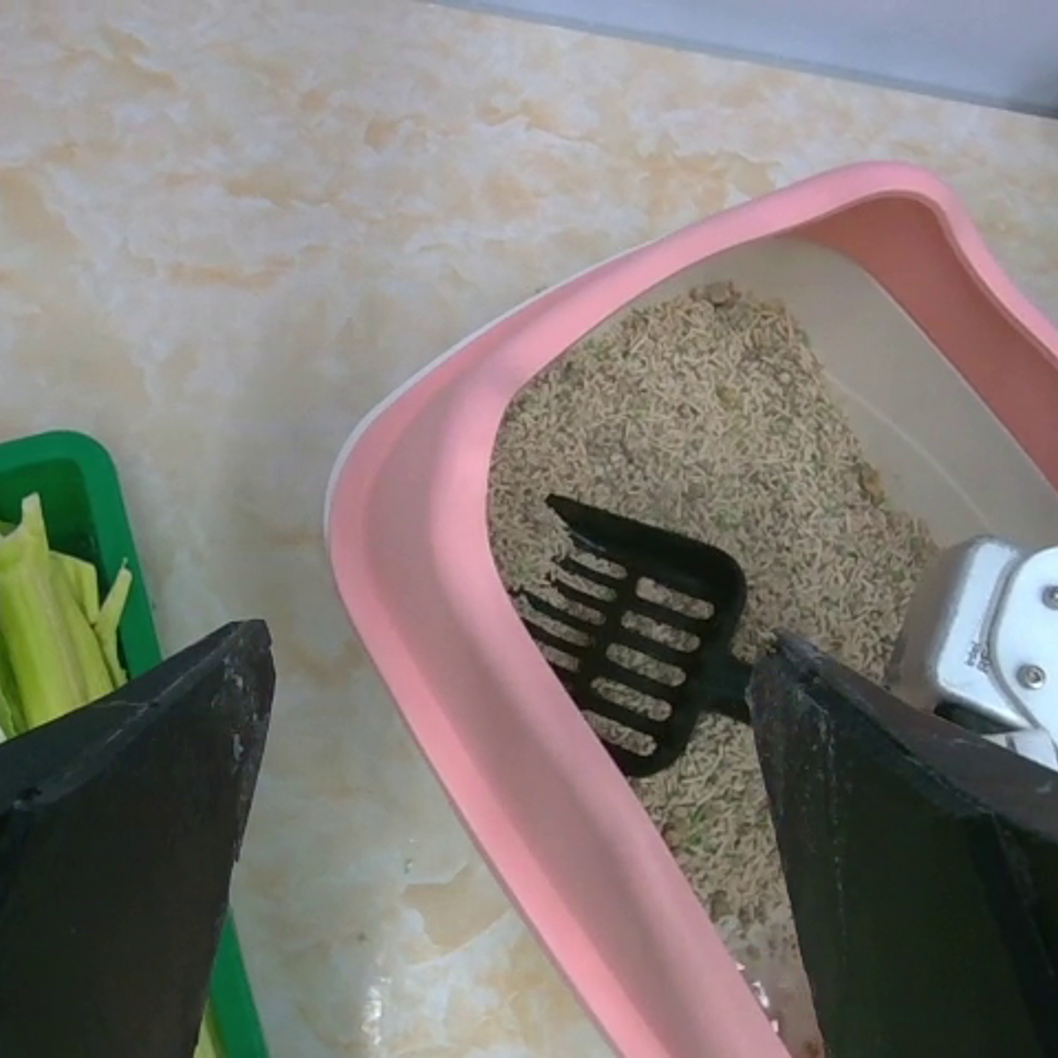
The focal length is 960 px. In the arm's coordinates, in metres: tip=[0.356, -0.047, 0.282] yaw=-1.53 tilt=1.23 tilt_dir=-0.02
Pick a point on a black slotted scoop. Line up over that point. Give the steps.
Black slotted scoop: pixel (633, 627)
Spot straight below the gripper: (396, 793)
Error right in the image ~ 0.097 m
Error up in the image ~ 0.068 m
Image right, in the arm's axes = (cos(yaw), sin(yaw)) = (cos(-1.53), sin(-1.53)) = (0.041, -0.999)
Image up, in the arm's axes = (-sin(yaw), cos(yaw)) = (0.999, 0.041)
Move = error right * image right + error up * image up = 0.097 * (0.041, -0.999) + 0.068 * (0.999, 0.041) = (0.072, -0.094) m
Goal = tip + move = (0.356, -0.047) + (0.072, -0.094) = (0.428, -0.141) m
Distance to move = sqrt(0.072**2 + (-0.094)**2) = 0.118 m
Lined up before the move (within 0.02 m)? 0.118 >= 0.02, so no
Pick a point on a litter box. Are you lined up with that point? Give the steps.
Litter box: pixel (1010, 450)
Spot straight below the gripper: (396, 793)
Error right in the image ~ 0.248 m
Error up in the image ~ 0.136 m
Image right, in the arm's axes = (cos(yaw), sin(yaw)) = (cos(-1.53), sin(-1.53)) = (0.041, -0.999)
Image up, in the arm's axes = (-sin(yaw), cos(yaw)) = (0.999, 0.041)
Move = error right * image right + error up * image up = 0.248 * (0.041, -0.999) + 0.136 * (0.999, 0.041) = (0.146, -0.242) m
Goal = tip + move = (0.356, -0.047) + (0.146, -0.242) = (0.502, -0.289) m
Distance to move = sqrt(0.146**2 + (-0.242)**2) = 0.283 m
Lined up (within 0.02 m)? 0.283 >= 0.02, so no
